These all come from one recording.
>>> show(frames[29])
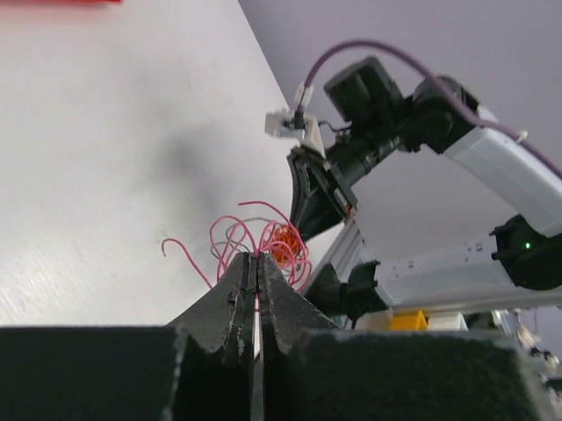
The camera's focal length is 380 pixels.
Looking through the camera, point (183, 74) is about 61.5cm away.
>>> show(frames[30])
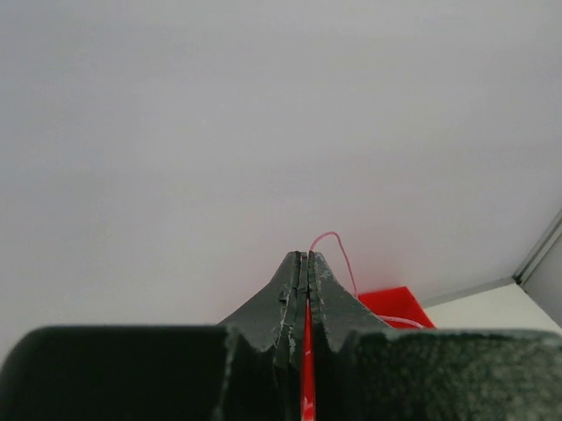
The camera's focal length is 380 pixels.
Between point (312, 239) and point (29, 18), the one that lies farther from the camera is point (312, 239).
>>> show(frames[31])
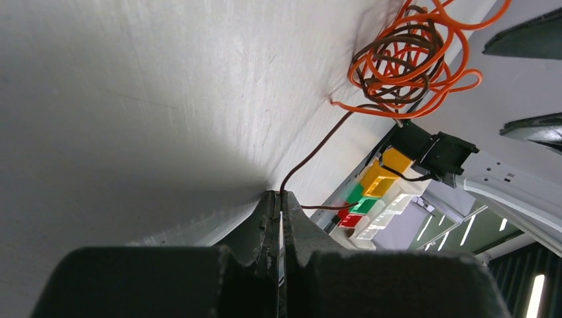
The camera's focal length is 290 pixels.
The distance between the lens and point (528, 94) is 66.1cm.
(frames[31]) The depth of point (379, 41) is 12.7cm.
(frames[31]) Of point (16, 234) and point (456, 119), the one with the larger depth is point (456, 119).
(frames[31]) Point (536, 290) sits 301.5cm from the camera.
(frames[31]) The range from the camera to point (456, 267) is 3.2cm.
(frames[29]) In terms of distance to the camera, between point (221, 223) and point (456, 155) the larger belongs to point (221, 223).
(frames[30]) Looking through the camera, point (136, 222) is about 49.4cm away.
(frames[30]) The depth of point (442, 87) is 51.6cm.
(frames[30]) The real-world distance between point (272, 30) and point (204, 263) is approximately 33.5cm.
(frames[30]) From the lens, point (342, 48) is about 43.7cm away.
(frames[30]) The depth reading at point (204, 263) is 57.4cm.
